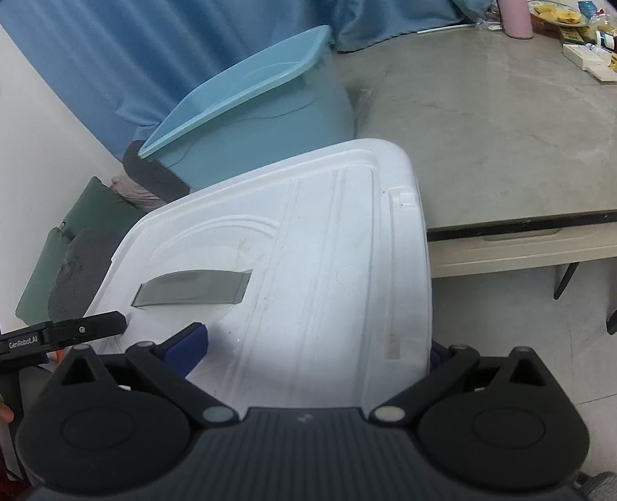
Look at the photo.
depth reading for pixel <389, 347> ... 10 cm
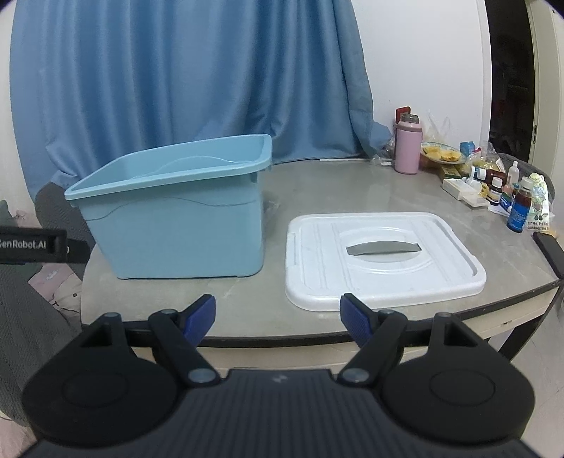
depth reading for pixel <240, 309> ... 33 cm
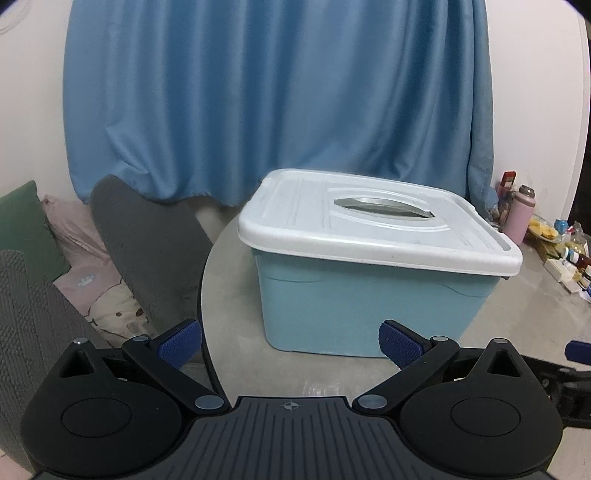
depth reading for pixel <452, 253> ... 23 cm
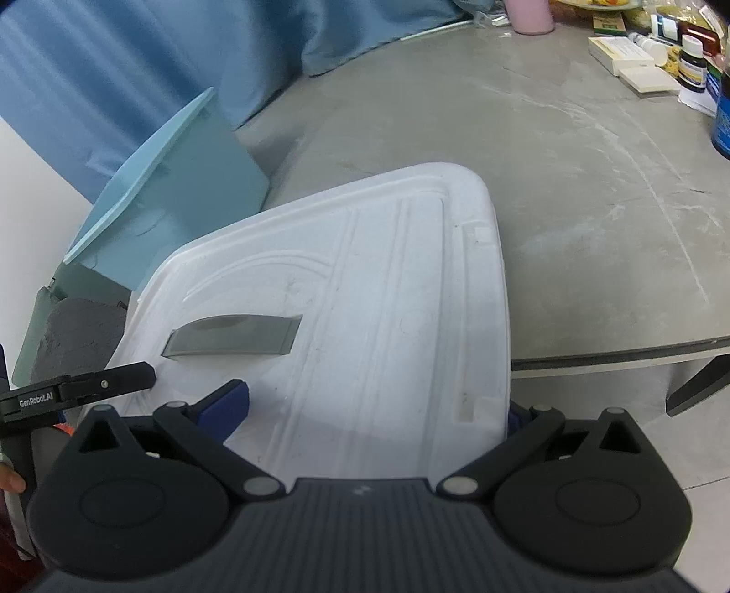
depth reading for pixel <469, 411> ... 10 cm
